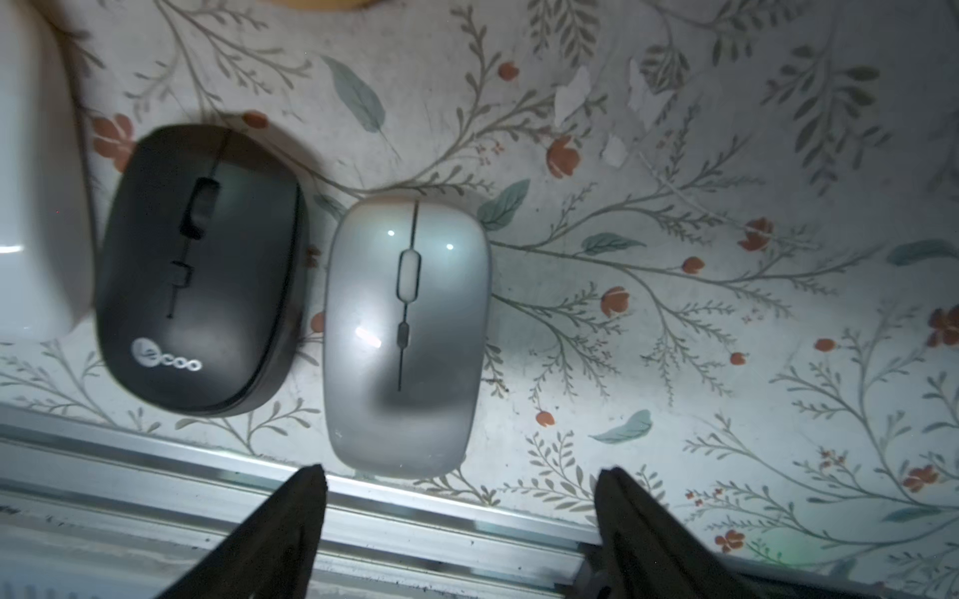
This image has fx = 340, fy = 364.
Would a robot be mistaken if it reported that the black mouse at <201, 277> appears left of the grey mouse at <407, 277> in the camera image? no
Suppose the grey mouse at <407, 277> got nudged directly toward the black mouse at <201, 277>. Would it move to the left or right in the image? left
